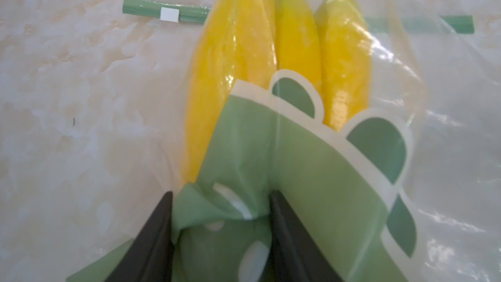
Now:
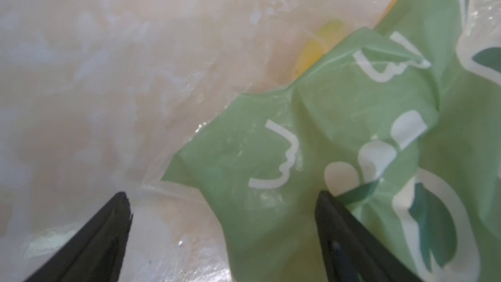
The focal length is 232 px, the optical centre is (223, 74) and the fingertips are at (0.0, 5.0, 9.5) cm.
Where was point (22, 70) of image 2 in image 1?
[124, 142]
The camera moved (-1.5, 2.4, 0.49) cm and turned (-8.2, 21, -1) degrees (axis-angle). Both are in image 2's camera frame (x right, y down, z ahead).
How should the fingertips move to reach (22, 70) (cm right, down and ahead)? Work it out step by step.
Match in image 1: (124, 142)
Lens distortion: small, but non-square pixels can throw off triangulation
Estimated depth ≈ 12.7 cm
Right of the camera = (x − centre x) × depth ÷ focal length = (22 − 223) × 12.7 ÷ 232 = -11.0 cm
Down from the camera = (y − centre y) × depth ÷ focal length = (70 − 74) × 12.7 ÷ 232 = -0.2 cm
From the fingertips = (right, down, depth) − fingertips = (-11.0, -0.2, 12.7) − (0.0, 5.0, 9.5) = (-11.0, -5.2, 3.2) cm
Between the fingers? no
